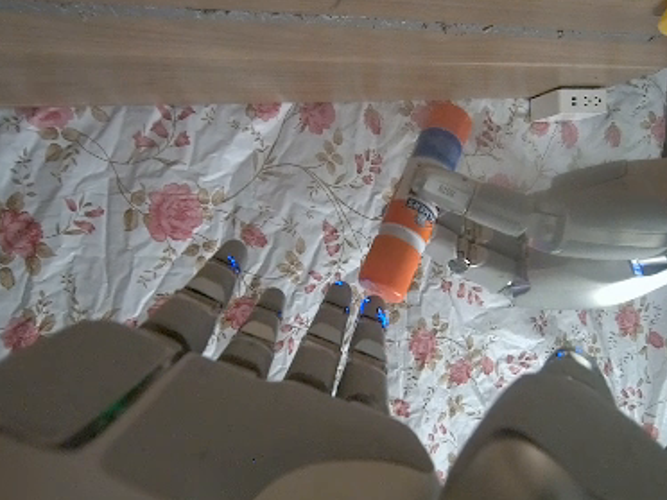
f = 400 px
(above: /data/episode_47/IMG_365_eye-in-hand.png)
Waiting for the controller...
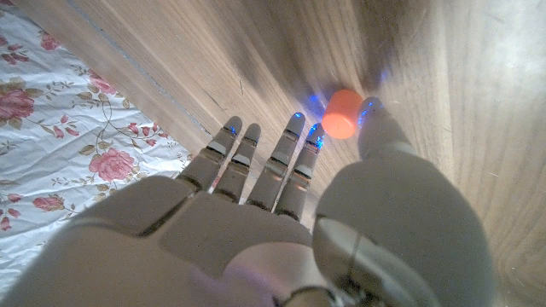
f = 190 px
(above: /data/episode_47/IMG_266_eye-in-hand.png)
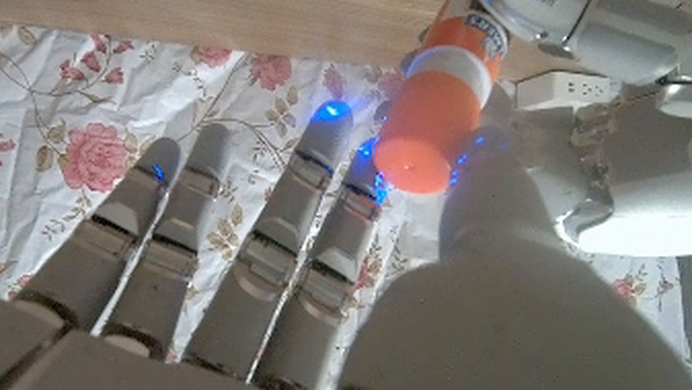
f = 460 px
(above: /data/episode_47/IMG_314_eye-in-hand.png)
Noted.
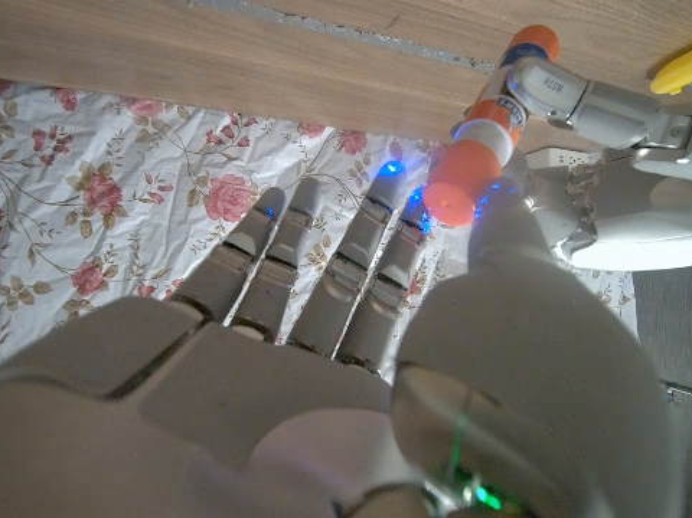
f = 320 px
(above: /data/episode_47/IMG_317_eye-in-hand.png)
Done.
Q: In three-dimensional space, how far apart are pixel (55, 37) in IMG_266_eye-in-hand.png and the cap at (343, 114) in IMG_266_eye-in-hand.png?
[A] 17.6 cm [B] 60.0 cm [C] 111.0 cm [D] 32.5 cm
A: B
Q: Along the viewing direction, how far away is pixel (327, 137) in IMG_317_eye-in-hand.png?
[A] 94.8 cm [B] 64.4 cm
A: B
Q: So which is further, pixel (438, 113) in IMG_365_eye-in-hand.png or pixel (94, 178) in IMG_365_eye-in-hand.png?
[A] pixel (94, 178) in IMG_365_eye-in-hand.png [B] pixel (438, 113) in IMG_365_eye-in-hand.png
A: A
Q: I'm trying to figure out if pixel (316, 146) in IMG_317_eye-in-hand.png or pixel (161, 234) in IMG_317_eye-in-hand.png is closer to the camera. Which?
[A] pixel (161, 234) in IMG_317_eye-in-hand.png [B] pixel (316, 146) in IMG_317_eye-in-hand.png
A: A
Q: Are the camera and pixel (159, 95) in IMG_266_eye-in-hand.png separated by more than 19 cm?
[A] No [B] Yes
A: B
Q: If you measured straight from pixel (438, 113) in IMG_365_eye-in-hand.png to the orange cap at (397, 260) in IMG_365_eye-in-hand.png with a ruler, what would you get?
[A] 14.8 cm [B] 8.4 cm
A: B
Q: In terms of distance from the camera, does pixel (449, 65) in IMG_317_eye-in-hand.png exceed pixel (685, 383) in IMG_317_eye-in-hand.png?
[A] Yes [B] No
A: B
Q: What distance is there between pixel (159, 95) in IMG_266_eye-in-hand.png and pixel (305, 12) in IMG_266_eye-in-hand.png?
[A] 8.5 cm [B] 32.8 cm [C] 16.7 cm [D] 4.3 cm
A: B
